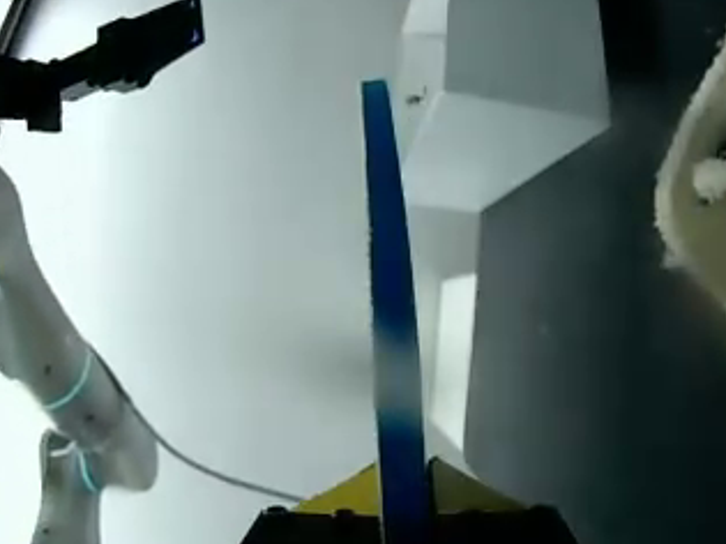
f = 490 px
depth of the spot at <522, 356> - 500 mm.
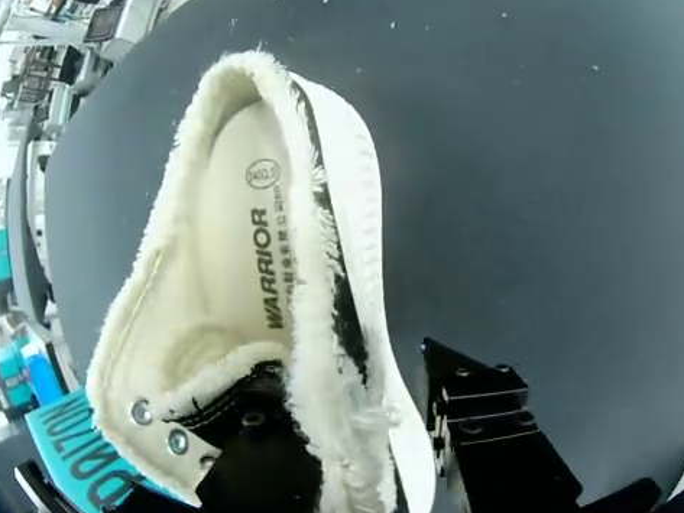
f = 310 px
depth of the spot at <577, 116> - 88 mm.
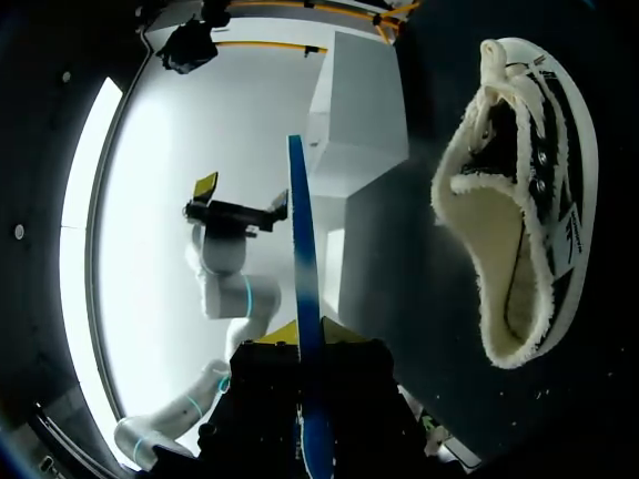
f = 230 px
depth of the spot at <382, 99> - 355 mm.
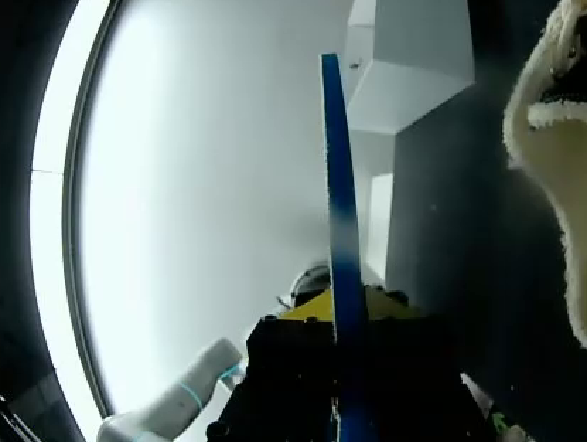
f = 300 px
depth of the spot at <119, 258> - 1637 mm.
